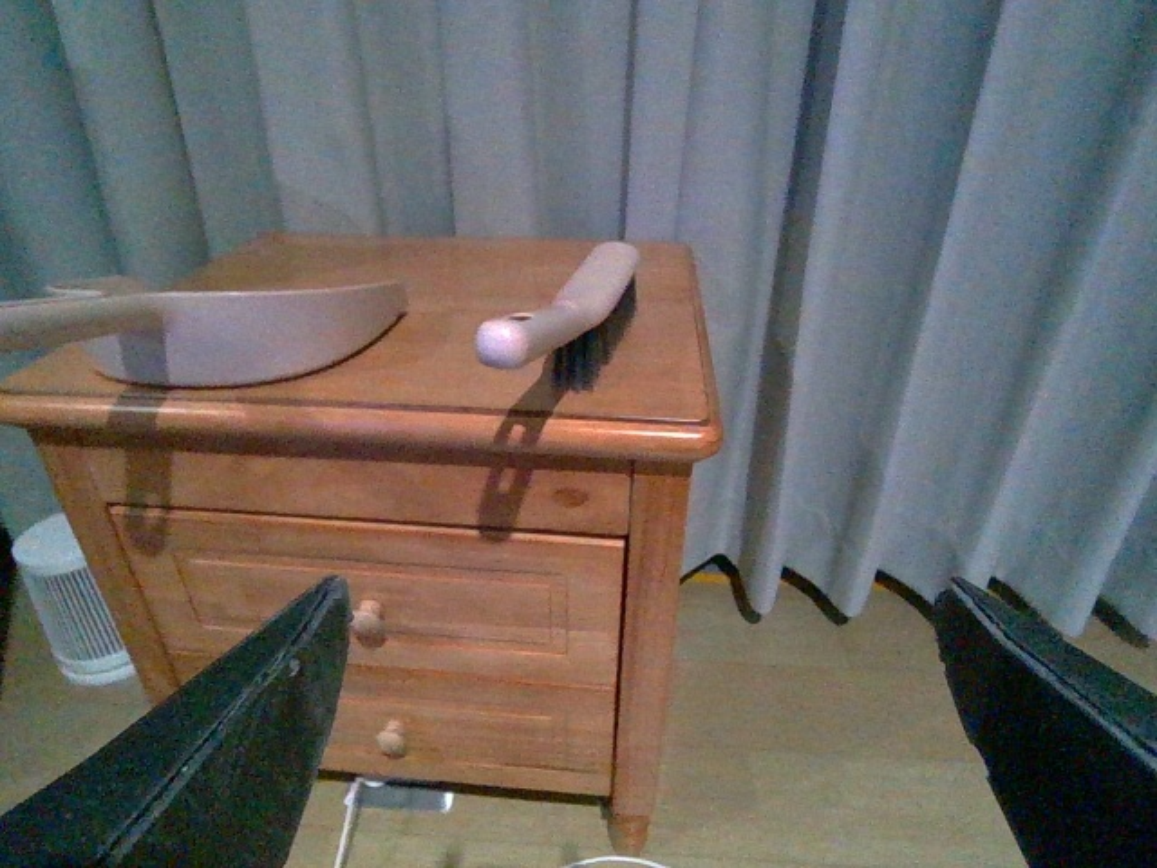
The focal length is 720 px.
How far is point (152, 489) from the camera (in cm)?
49.8
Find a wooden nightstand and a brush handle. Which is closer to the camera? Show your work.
Wooden nightstand: pixel (499, 516), depth ~ 48.6 cm
Brush handle: pixel (508, 342), depth ~ 29.8 cm
Compare the depths: 29.8 < 48.6
Closer: brush handle
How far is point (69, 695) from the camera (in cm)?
87.1
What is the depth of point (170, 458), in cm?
48.0
